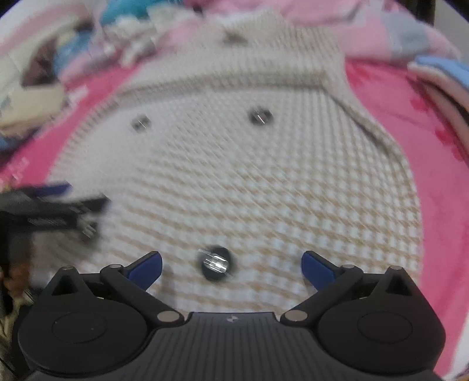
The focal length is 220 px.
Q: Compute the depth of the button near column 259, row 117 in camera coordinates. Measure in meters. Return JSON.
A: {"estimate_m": 0.244}
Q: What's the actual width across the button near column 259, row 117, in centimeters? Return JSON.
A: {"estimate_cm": 2.7}
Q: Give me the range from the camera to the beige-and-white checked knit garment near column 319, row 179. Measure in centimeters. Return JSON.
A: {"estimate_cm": 18.4}
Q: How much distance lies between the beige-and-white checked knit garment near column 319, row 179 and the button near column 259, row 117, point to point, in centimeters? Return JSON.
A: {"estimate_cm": 11.0}
